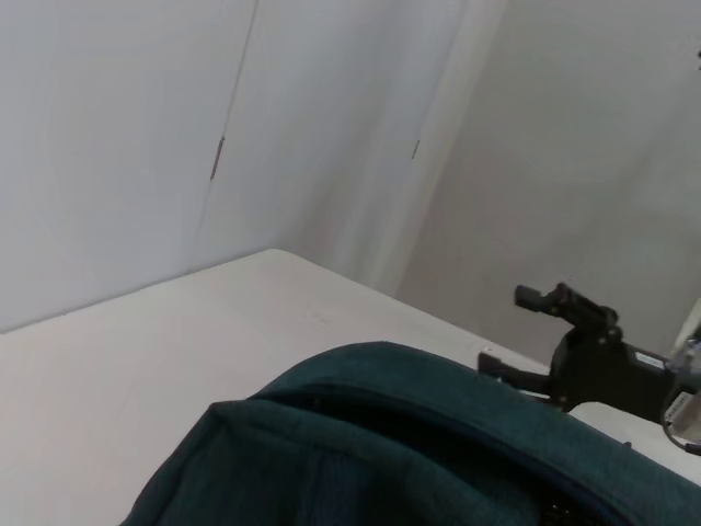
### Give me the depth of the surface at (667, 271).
around 119.7 centimeters

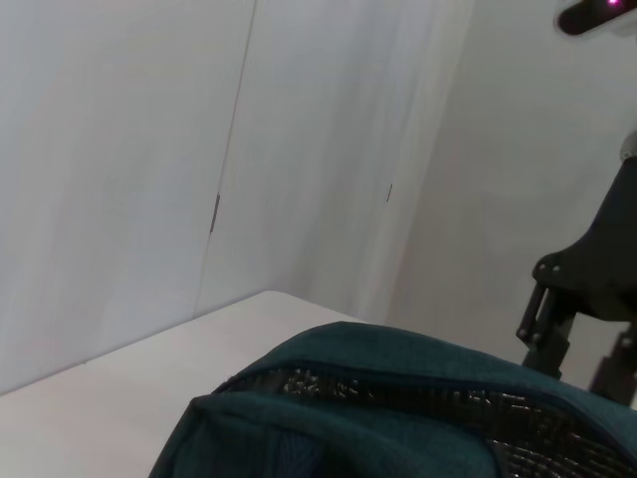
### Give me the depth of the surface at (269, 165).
around 68.0 centimeters

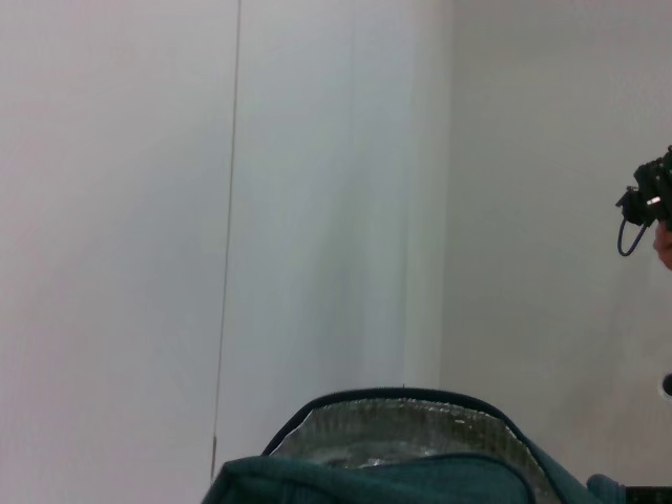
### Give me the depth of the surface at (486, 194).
around 134.3 centimeters

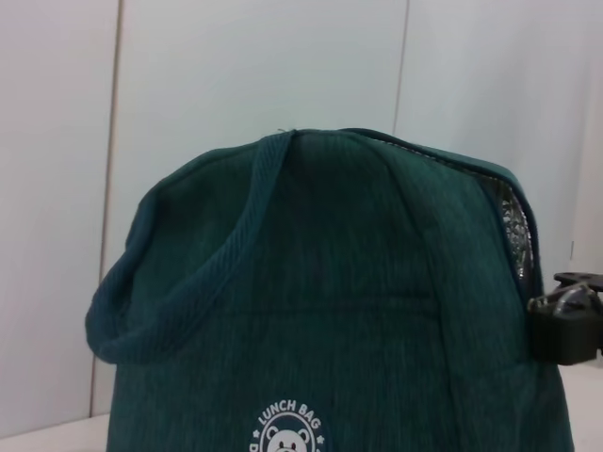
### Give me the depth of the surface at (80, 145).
around 40.3 centimeters

